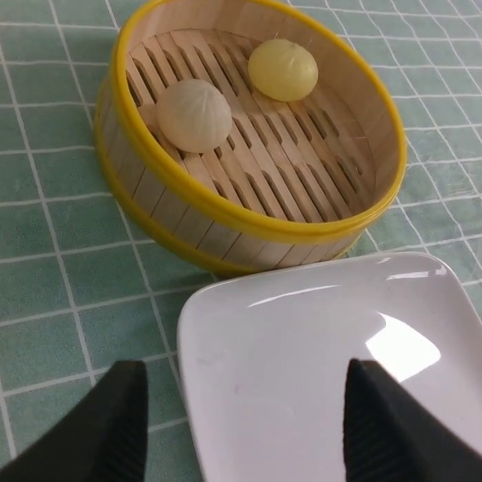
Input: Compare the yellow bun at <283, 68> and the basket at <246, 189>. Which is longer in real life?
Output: the basket
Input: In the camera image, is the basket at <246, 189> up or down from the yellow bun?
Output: down
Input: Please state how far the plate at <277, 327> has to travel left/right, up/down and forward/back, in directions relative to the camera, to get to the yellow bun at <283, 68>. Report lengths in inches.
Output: right 0.4 inches, up 7.4 inches, forward 2.4 inches
